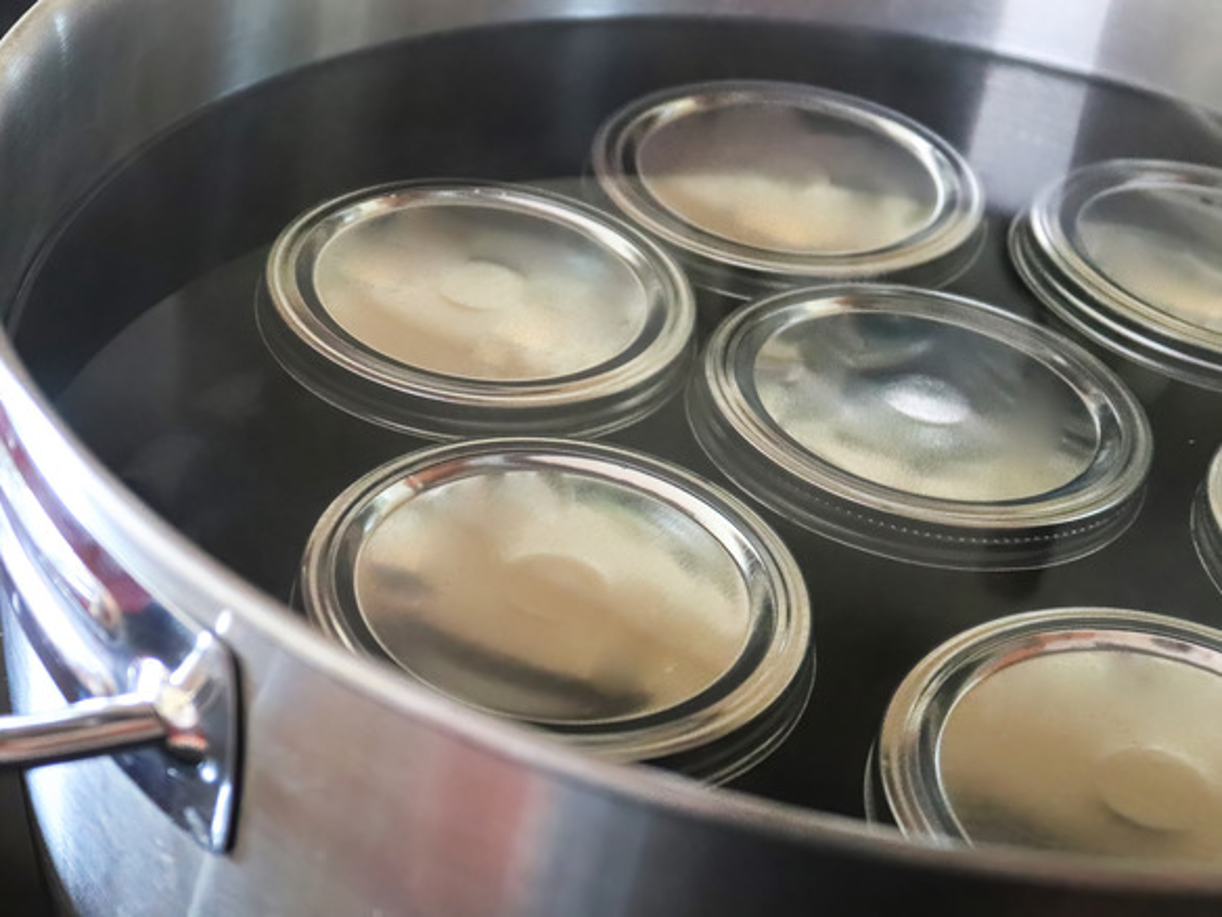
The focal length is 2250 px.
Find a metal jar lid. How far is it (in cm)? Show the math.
Pixel: (572, 595)
Edge pixels: (321, 524), (810, 671)
Apparent size = sqrt((810 - 321)**2 + (671 - 524)**2) = 511 px
Real size ~ 8.4 cm
Depth = focal length * real size / apparent size = 2250 * 8.4 / 511 = 37.0 cm
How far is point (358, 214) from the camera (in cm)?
43.8
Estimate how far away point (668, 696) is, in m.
0.354
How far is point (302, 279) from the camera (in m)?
0.419
